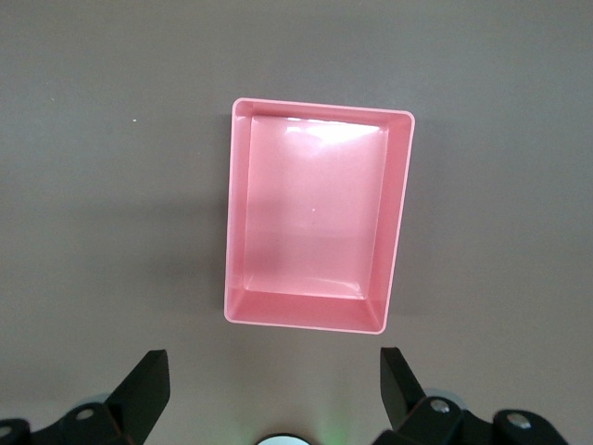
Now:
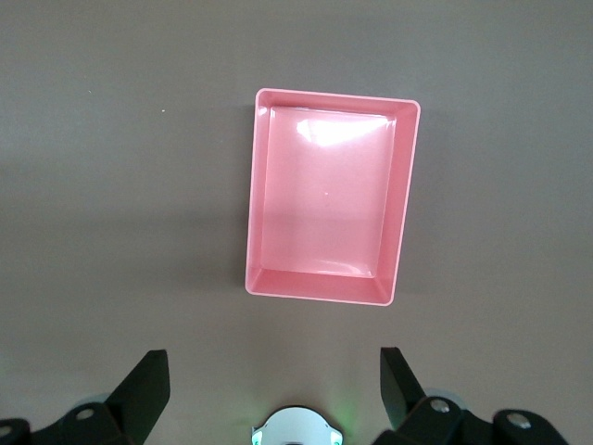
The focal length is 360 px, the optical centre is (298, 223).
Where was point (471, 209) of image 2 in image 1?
[469, 225]
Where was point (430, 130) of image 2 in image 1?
[425, 141]
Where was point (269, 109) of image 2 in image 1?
[249, 120]
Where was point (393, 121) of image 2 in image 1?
[385, 132]
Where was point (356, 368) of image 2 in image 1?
[347, 394]
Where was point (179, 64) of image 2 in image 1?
[151, 69]
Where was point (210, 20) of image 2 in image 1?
[185, 21]
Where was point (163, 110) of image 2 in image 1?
[134, 120]
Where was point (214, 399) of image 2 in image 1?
[195, 428]
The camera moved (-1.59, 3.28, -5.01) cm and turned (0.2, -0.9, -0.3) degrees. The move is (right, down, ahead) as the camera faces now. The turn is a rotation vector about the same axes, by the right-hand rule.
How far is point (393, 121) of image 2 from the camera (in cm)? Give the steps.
In image 1: (385, 132)
Lens distortion: small
With the camera's turn undone = (385, 132) rotated by (-0.2, 0.9, 0.3) degrees = (391, 133)
Shift in y = 133 - 121 = 12 px
Pixels from centre = 133 - 223 = -90 px
Depth = (focal length * move down - pixels from centre * move ahead) / shift = (360 * 3.28 - (-90) * (-5.01)) / 12 = (1180.8 - 450.9) / 12 = 729.9 / 12 = 60.8 cm
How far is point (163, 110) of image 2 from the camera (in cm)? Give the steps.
In image 1: (134, 120)
Lens distortion: small
With the camera's turn undone = (134, 120) rotated by (-0.2, 0.9, 0.3) degrees = (141, 121)
Shift in x = 141 - 163 = -22 px
Pixels from centre = 141 - 298 = -157 px
Depth = (focal length * move right - pixels from centre * move ahead) / shift = (360 * (-1.59) - (-157) * (-5.01)) / (-22) = (-572.4 - 786.57) / (-22) = -1358.97 / (-22) = 61.8 cm
